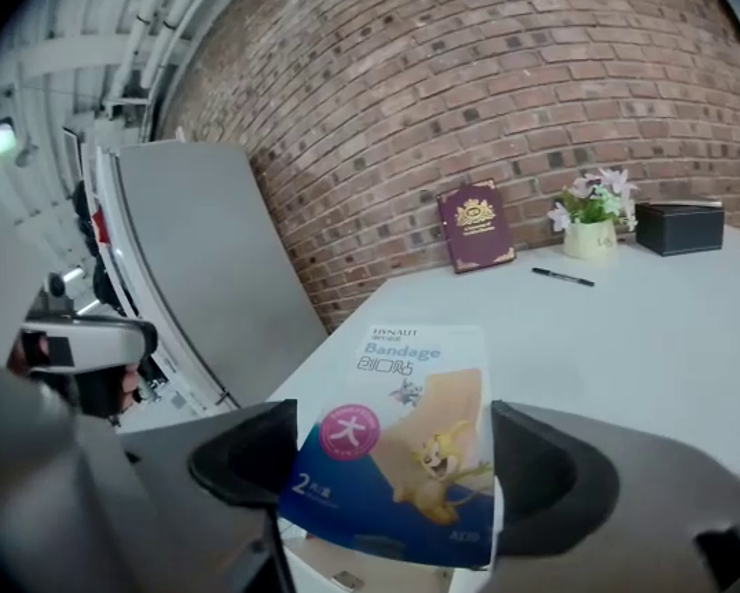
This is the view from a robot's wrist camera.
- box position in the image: (x=402, y=438)
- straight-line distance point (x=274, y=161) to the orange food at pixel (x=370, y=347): No orange food in view.
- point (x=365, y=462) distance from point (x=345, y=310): 880 millimeters.
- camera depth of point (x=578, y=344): 180 millimeters.
